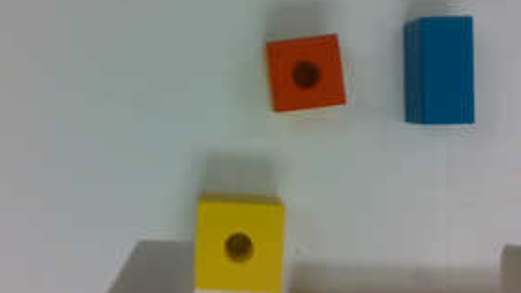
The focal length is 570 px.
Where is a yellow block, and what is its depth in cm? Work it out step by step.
Position in the image: (240, 226)
Endpoints: (237, 291), (242, 195)
Size in the image = √((242 − 237)² + (291 − 195)²) = 96 px
Physical size ≈ 5.3 cm
Distance from the camera = focal length × physical size ÷ size in the image = 570 × 5.3 ÷ 96 = 31.5 cm
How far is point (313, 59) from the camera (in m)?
0.321
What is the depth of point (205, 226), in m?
0.324
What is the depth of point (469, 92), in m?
0.321
